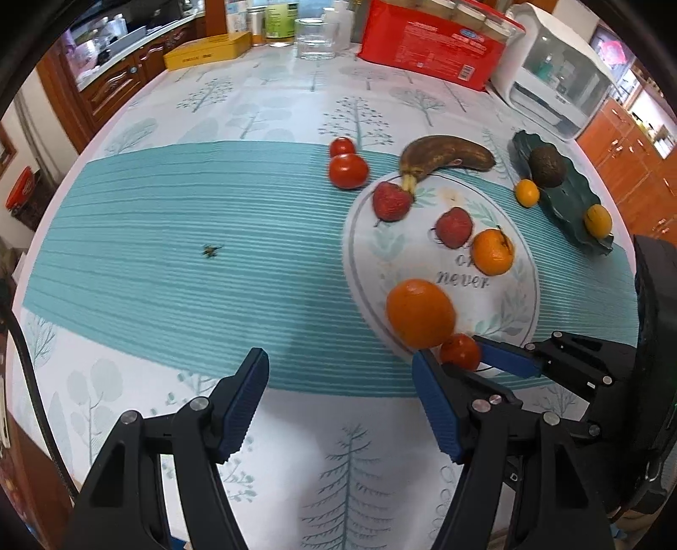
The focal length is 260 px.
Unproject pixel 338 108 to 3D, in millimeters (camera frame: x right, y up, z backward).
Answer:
(2, 223, -272)

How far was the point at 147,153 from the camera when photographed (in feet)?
0.728

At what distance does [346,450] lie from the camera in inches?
5.62

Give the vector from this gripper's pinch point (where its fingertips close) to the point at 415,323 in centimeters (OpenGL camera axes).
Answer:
(4.5, 1.4, -1.2)

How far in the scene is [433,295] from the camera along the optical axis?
0.477ft

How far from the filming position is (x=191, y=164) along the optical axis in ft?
0.711

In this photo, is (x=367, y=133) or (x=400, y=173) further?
(x=367, y=133)

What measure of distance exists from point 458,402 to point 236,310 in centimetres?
14.7

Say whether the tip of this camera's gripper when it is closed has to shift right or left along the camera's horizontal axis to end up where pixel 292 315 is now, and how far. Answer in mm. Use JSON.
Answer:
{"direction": "left", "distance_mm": 30}

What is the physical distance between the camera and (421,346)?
152mm

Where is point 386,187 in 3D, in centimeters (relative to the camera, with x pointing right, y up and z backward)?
(3.9, 7.7, -18.9)

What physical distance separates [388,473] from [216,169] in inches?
11.50

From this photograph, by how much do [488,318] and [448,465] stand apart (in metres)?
0.120

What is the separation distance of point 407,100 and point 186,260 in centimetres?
36.1

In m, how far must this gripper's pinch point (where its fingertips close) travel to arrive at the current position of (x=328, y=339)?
0.039

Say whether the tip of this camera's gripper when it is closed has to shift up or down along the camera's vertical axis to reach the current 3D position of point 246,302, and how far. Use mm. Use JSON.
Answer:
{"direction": "up", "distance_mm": 24}

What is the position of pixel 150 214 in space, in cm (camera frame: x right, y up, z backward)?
(-17.4, 6.7, -19.1)

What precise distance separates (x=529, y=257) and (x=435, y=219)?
4.61 inches

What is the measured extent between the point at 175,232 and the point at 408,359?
0.685 ft

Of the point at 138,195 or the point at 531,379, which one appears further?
the point at 138,195

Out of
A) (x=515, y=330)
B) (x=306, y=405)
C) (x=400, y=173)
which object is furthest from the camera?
(x=400, y=173)

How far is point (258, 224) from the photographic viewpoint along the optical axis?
196 mm

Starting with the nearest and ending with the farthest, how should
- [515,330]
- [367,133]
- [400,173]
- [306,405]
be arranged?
[306,405], [515,330], [400,173], [367,133]

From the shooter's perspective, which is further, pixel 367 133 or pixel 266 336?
pixel 367 133

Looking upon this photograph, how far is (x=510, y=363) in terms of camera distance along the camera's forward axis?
13.7cm

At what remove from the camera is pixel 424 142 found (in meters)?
0.214

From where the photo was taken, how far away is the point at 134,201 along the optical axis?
195mm
